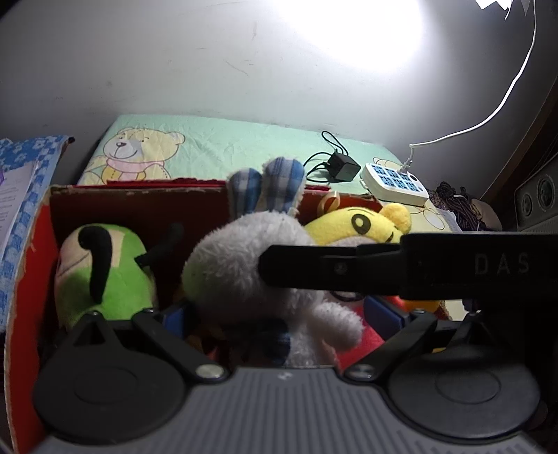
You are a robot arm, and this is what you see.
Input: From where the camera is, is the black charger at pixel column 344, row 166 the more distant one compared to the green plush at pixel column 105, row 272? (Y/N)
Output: Y
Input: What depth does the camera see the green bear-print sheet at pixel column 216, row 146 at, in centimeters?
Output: Estimated at 45.5 centimeters.
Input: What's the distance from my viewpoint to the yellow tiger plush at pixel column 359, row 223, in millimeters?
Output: That's 194 millimeters.
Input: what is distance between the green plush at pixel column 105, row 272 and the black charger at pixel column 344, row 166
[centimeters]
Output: Around 43.9 centimeters.
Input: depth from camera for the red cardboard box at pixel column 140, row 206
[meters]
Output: Roughly 0.161 meters from the viewpoint.
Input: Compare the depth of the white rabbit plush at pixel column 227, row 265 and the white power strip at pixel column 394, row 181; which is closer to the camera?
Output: Pretty sure it's the white rabbit plush.
